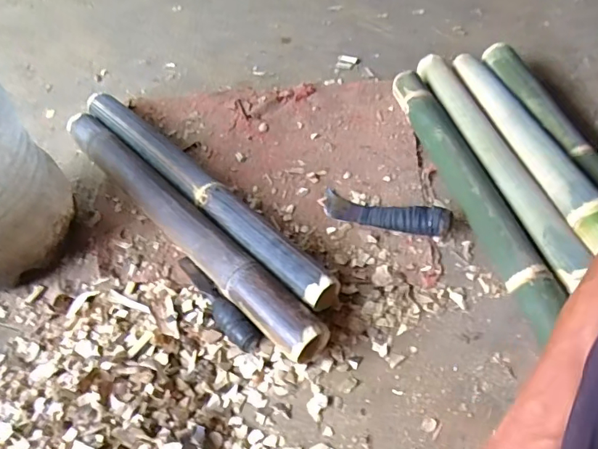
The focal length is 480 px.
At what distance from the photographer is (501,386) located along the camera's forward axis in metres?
0.588

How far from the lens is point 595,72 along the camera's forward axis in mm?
898

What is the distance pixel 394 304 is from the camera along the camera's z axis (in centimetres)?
66.0

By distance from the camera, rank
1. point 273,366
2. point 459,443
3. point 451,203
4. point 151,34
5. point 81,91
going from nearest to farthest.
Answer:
point 459,443
point 273,366
point 451,203
point 81,91
point 151,34

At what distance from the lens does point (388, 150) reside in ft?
2.749

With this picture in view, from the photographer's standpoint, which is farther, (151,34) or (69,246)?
(151,34)

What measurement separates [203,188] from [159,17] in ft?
2.368

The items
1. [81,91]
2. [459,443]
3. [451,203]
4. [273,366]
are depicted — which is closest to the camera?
[459,443]

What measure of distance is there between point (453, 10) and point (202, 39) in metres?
0.577

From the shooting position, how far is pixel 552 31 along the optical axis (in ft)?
3.242

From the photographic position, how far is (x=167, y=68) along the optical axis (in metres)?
1.078

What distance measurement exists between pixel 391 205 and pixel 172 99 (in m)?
0.528

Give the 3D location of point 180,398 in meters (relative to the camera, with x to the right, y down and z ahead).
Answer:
(-0.147, 0.217, 0.602)

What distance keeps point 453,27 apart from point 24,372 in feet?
3.355

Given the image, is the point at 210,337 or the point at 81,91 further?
the point at 81,91

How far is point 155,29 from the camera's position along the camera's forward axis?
121.2cm

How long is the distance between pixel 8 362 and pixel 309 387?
1.356 ft

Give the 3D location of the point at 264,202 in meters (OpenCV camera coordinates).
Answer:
(-0.057, -0.036, 0.792)

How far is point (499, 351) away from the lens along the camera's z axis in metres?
0.613

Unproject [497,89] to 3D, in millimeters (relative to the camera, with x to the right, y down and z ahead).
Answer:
(335, -227, 813)

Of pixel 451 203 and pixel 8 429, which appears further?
pixel 451 203

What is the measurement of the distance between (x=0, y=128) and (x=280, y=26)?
2.446ft

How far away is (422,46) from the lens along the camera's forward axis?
103.2cm
